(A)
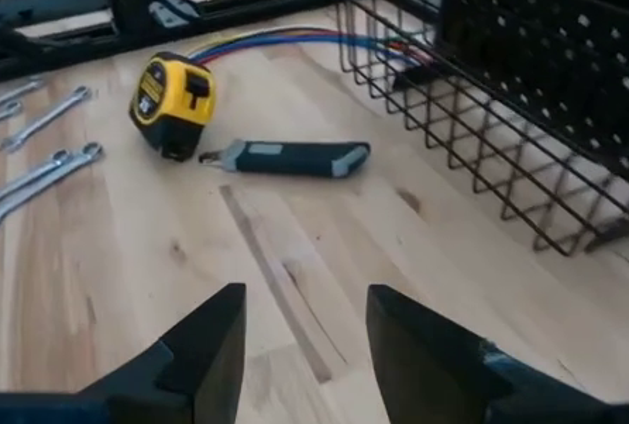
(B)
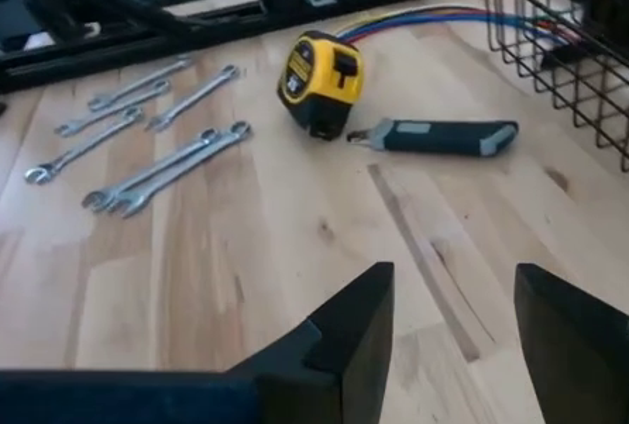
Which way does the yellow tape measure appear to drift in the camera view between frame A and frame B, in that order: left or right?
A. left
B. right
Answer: B
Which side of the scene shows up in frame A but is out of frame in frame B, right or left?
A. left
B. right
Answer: B
